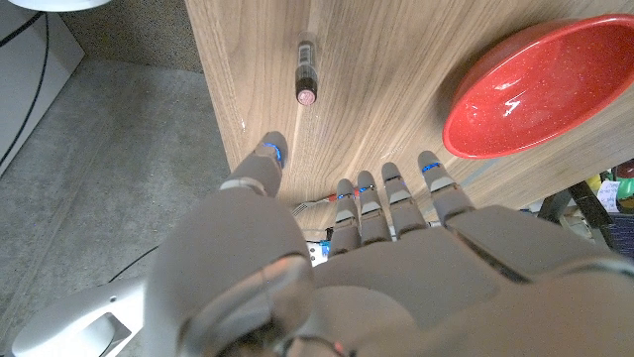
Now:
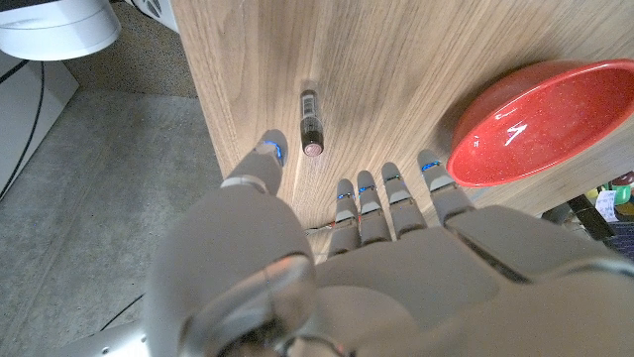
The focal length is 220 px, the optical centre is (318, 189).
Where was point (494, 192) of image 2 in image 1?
[493, 173]
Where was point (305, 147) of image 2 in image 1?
[299, 94]
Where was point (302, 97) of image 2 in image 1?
[299, 47]
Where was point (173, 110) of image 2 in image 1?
[178, 84]
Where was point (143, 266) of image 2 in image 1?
[146, 233]
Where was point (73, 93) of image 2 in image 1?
[79, 62]
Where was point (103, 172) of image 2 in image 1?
[108, 141]
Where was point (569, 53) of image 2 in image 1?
[578, 13]
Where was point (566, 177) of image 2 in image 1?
[567, 159]
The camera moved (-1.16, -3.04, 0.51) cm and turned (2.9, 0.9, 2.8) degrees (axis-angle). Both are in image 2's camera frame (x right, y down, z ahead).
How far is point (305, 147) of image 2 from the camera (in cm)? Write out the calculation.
Match in image 1: (299, 94)
Lens distortion: small, but non-square pixels can throw off triangulation
Depth ≈ 17.7 cm
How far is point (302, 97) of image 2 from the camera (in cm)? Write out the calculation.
Match in image 1: (299, 47)
Lens distortion: small, but non-square pixels can throw off triangulation
Depth ≈ 20.0 cm
